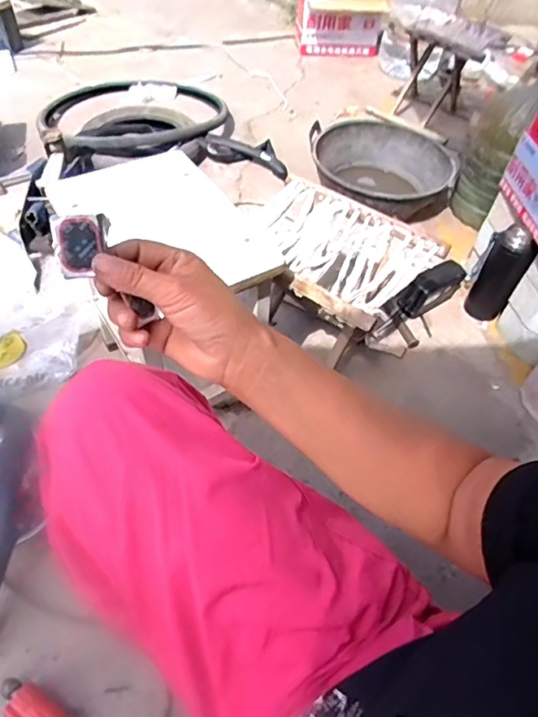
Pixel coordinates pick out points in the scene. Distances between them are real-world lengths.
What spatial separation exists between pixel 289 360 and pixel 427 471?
0.132m

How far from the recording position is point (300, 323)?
107.9 centimetres

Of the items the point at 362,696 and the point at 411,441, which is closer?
the point at 362,696

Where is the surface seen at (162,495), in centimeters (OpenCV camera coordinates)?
(-8.0, 10.2, 37.3)

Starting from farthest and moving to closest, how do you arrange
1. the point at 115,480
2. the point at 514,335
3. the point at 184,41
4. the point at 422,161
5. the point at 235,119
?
the point at 184,41 → the point at 235,119 → the point at 422,161 → the point at 514,335 → the point at 115,480

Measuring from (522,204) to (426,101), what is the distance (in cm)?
98.0

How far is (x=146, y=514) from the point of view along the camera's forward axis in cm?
37.1

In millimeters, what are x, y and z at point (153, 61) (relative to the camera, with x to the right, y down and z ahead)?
(-450, -1154, 1939)

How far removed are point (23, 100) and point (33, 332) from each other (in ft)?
3.717

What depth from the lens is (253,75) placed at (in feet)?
6.069

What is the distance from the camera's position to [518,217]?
1.001 m

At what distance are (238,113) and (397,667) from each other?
1.758 m

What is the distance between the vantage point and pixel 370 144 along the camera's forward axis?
4.615ft

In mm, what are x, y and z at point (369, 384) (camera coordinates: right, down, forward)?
(195, 50, 968)

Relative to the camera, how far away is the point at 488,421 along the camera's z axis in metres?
0.943

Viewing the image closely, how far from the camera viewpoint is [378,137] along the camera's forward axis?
139.9 centimetres

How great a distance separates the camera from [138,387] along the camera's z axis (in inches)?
14.99

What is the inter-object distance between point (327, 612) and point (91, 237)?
34.2 cm

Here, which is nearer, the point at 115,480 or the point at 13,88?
the point at 115,480

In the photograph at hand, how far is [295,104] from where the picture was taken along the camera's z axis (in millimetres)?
1704

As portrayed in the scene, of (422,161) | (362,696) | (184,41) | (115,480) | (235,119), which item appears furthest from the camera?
(184,41)

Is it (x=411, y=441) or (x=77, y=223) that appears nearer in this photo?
(x=77, y=223)

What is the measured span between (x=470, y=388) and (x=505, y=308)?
0.210 metres
